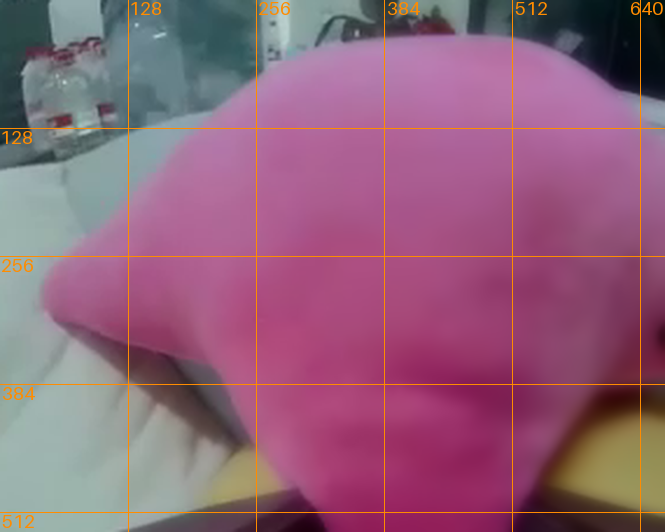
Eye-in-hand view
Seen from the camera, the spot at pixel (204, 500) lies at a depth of 16.8cm.
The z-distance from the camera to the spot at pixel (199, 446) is 19.1cm.
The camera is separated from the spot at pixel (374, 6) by 103.8cm.
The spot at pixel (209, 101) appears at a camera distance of 154.1cm.
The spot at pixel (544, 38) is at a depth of 79.7cm.
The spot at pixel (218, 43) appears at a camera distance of 149.5cm.
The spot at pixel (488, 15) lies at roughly 83.7cm from the camera.
